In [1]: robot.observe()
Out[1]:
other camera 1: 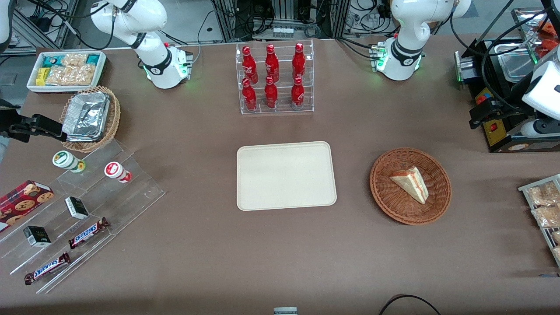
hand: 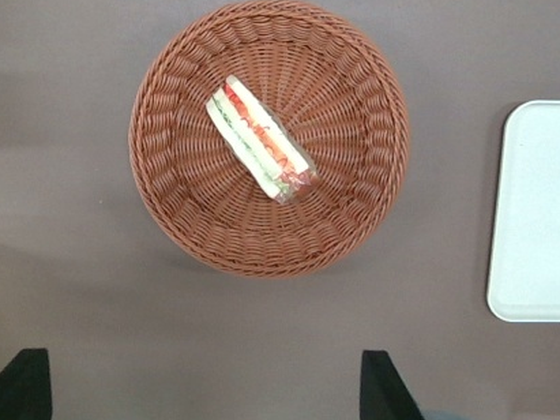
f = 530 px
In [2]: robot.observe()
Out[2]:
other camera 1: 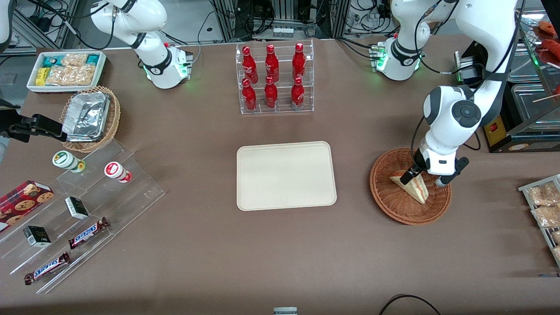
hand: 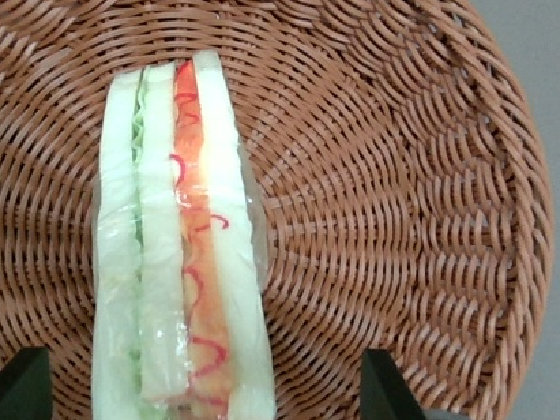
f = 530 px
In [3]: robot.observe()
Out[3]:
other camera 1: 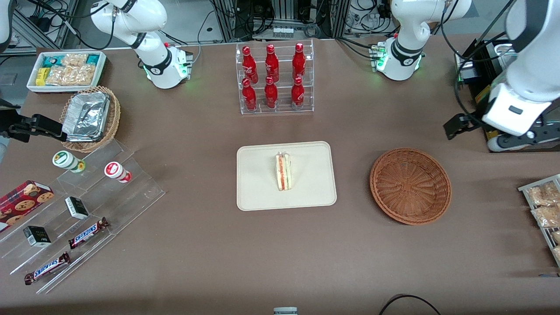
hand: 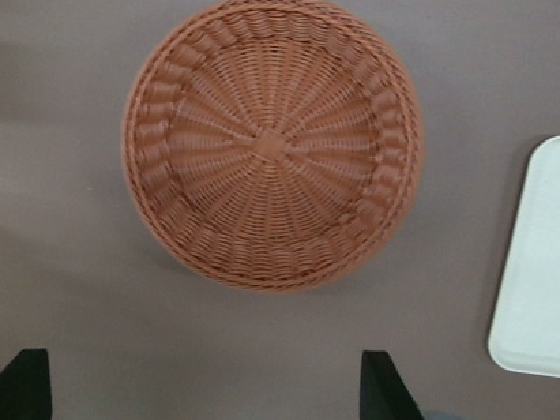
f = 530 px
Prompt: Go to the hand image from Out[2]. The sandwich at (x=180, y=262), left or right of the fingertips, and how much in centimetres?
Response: left 0.8

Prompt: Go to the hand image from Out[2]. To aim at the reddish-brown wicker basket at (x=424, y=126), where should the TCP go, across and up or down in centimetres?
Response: right 9.2, up 6.7

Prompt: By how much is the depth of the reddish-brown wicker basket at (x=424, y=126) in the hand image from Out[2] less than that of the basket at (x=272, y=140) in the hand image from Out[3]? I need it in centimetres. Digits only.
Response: 31.2

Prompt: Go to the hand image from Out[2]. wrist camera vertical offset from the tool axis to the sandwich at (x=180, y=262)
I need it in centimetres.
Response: up 3.2

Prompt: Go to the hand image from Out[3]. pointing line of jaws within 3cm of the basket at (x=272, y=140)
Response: No

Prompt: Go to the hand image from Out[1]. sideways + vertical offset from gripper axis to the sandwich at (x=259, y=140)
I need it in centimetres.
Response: right 2.4, up 4.1

